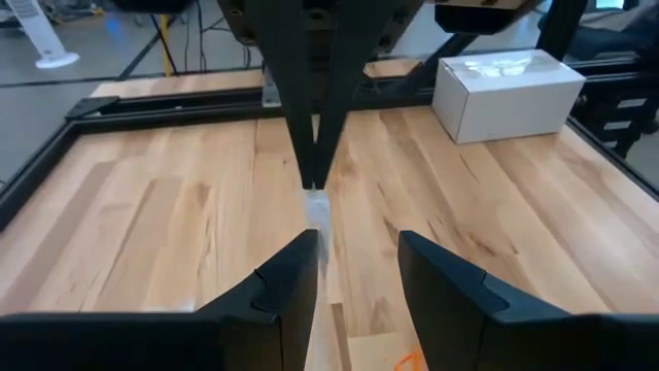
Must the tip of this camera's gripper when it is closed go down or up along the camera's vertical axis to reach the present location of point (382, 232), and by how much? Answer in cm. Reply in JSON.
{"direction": "down", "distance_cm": 2.6}

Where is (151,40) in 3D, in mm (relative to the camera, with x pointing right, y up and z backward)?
(-1599, 1312, -2929)

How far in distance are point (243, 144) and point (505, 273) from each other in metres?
0.356

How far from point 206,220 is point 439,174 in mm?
278

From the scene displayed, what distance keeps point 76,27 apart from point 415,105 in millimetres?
4111

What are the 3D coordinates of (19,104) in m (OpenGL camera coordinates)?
(-2.013, 0.541, -2.124)

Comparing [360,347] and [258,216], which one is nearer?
[360,347]

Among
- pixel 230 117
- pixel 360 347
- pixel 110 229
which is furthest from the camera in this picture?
pixel 230 117

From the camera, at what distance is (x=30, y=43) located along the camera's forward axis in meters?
2.948

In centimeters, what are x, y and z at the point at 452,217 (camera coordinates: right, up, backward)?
(12.9, -3.1, -35.8)

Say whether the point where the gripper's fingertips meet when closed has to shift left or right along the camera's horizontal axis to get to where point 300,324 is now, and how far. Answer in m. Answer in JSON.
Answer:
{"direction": "left", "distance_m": 0.017}

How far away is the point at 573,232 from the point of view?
0.338 meters

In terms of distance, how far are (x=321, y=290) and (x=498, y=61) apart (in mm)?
395

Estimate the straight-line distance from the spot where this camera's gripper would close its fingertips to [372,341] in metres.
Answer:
0.188

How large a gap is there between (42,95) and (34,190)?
8.062ft

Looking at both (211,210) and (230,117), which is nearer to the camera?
(211,210)

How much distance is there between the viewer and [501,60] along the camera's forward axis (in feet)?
1.520

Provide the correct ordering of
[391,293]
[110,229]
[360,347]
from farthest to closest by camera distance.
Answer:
[110,229]
[391,293]
[360,347]

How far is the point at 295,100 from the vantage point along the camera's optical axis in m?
0.123

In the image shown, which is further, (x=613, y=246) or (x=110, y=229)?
(x=110, y=229)

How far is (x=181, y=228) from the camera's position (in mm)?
360

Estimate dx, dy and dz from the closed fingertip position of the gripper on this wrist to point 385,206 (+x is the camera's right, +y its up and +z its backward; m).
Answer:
(0.049, -0.001, -0.264)

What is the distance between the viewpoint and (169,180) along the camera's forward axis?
0.417 meters

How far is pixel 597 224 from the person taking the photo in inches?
13.57

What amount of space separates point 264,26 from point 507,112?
40.5cm

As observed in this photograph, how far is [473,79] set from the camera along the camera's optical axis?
1.387 ft

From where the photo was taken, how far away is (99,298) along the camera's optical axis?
300 mm
